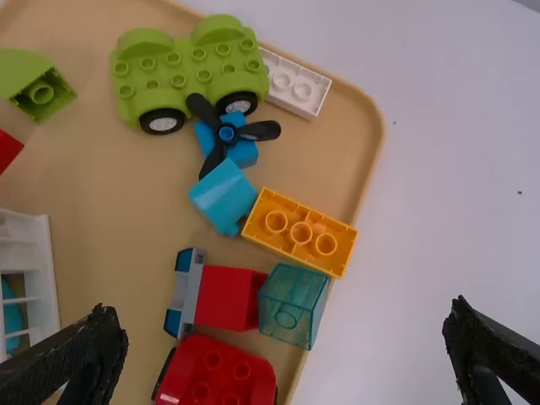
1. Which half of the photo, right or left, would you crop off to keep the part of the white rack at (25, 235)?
right
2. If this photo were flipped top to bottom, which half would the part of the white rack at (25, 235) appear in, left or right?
left
